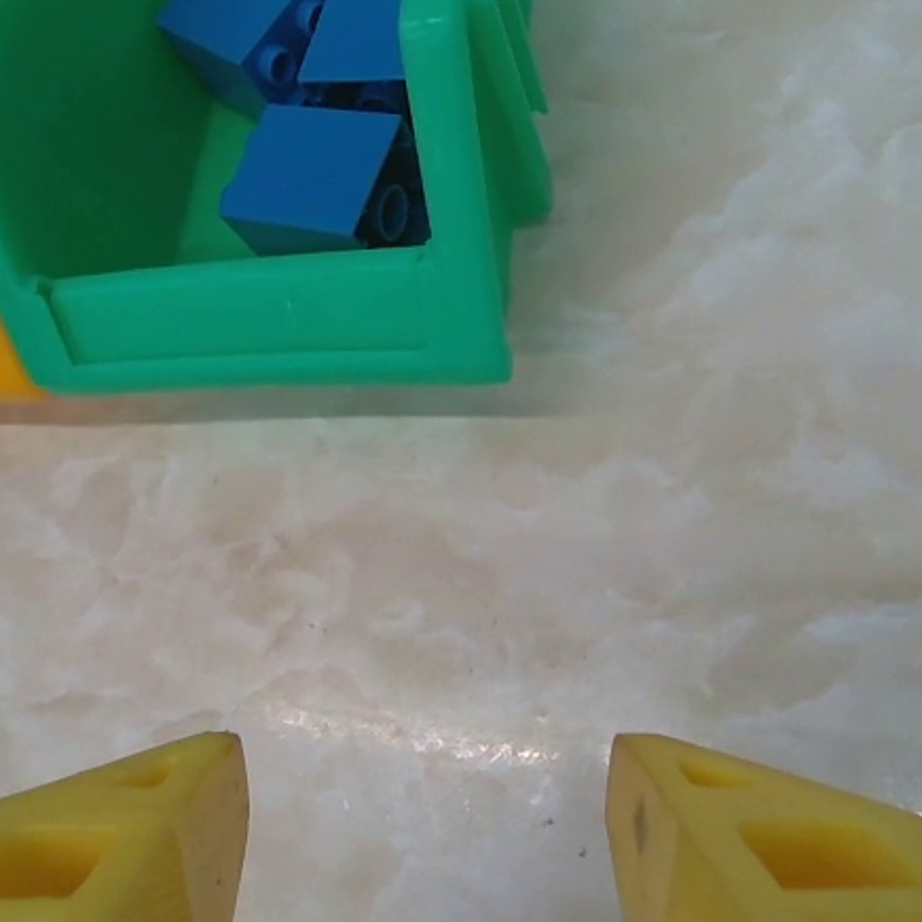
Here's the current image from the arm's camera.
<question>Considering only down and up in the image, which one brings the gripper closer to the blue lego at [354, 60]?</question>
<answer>Up.</answer>
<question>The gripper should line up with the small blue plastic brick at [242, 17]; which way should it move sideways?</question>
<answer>Left.</answer>
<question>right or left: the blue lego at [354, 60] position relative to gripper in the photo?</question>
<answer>Left.</answer>
